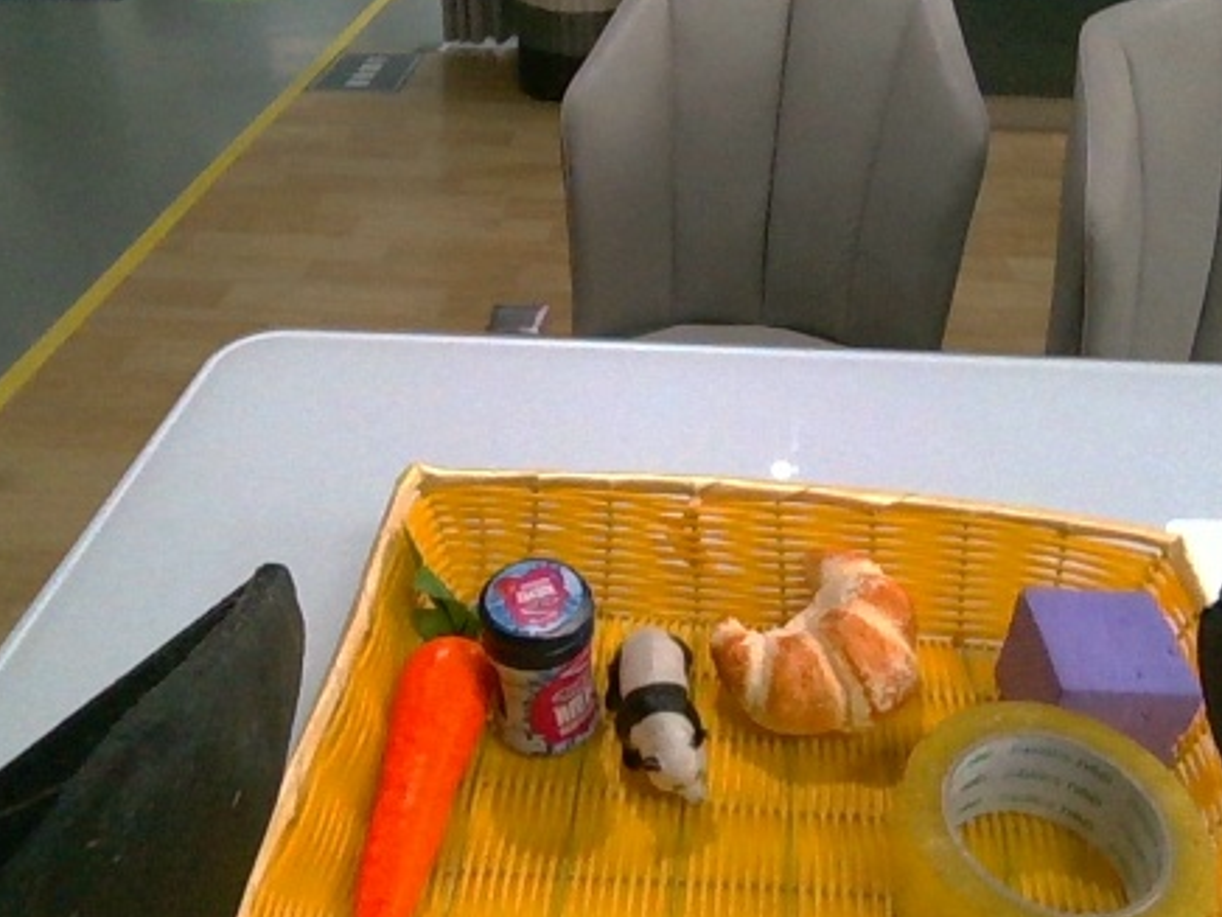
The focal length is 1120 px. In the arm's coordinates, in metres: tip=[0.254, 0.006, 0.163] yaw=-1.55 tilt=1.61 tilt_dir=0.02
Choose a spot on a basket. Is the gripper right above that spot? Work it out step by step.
Basket: at (592, 901)
Spot straight below the gripper: below the picture
Offset right in the picture ≈ -0.015 m
Offset up in the picture ≈ 0.209 m
Picture right, in the arm's axes = (cos(yaw), sin(yaw)) = (cos(-1.55), sin(-1.55)) = (0.021, -1.000)
Picture up, in the arm's axes = (-sin(yaw), cos(yaw)) = (1.000, 0.021)
Move = offset right × picture right + offset up × picture up = -0.015 × (0.021, -1.000) + 0.209 × (1.000, 0.021) = (0.209, 0.019) m
Goal = tip + move = (0.254, 0.006) + (0.209, 0.019) = (0.463, 0.025) m
Length of the move = √(0.209² + 0.019²) = 0.210 m
Lined up (within 0.02 m)? 0.210 ≥ 0.02, so no
